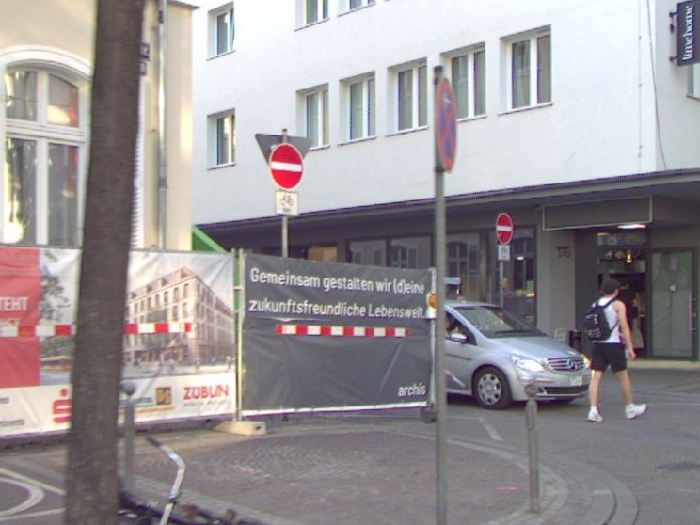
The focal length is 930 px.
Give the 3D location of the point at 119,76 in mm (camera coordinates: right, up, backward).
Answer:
(-1303, 1011, -5190)

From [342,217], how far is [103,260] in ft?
64.5

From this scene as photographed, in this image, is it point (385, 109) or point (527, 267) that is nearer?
point (385, 109)

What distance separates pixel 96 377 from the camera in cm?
506

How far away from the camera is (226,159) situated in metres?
28.6

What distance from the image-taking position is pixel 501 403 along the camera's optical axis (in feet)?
46.0

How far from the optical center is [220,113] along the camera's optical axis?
2892 cm

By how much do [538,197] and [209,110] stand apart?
1198cm

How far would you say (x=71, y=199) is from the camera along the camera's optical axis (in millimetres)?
10244

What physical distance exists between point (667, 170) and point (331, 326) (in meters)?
8.91

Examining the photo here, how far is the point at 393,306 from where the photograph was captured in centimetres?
1234

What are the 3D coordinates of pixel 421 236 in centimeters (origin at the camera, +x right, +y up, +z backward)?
(198, 70, -2800)

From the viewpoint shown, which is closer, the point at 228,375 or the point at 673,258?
the point at 228,375

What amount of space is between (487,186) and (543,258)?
6.76 ft

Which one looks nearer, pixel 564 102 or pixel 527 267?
pixel 564 102

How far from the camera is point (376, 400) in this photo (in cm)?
1203

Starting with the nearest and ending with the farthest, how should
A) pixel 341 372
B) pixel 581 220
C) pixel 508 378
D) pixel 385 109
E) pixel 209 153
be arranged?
1. pixel 341 372
2. pixel 508 378
3. pixel 581 220
4. pixel 385 109
5. pixel 209 153

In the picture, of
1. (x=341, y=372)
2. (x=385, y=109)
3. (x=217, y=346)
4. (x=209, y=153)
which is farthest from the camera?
(x=209, y=153)

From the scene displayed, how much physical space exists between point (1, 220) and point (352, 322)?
4559 mm

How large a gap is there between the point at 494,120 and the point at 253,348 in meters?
12.7

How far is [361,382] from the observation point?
39.0ft

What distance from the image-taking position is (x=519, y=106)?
21381mm

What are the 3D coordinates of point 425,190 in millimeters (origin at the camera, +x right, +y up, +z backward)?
(1744, 1649, -23045)
